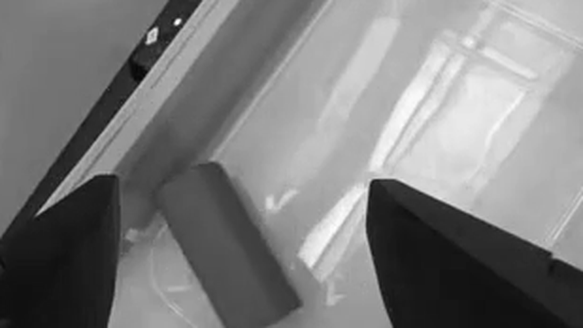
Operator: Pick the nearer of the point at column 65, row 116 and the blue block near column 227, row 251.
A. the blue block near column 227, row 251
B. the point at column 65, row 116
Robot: A.
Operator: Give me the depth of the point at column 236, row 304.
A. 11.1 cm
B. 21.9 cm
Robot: B.
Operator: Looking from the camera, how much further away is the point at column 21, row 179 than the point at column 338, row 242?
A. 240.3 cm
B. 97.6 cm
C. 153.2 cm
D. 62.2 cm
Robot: B.
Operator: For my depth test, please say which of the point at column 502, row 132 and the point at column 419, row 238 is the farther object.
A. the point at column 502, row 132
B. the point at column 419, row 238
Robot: A.
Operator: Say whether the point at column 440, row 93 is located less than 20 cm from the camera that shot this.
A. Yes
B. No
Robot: B.
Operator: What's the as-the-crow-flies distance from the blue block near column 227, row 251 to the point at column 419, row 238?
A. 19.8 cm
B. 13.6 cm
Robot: B.
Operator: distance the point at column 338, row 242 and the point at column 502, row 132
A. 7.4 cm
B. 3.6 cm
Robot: A.
